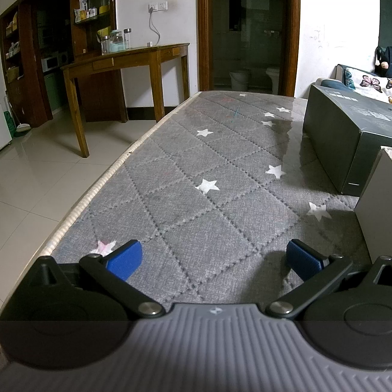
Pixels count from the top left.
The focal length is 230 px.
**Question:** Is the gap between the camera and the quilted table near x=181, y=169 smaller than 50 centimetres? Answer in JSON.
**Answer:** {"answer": true}

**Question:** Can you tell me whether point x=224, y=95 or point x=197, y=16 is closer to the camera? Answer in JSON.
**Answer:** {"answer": "point x=224, y=95"}

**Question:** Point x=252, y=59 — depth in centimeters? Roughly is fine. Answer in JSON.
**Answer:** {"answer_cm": 277}

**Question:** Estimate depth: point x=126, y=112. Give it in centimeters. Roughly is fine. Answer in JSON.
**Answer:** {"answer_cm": 230}

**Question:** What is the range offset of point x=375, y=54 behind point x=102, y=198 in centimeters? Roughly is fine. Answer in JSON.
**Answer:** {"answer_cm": 105}

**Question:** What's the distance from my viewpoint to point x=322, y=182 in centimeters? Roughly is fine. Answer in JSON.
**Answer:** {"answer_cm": 22}

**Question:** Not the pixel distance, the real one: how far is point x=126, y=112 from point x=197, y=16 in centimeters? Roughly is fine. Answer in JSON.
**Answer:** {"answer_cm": 127}

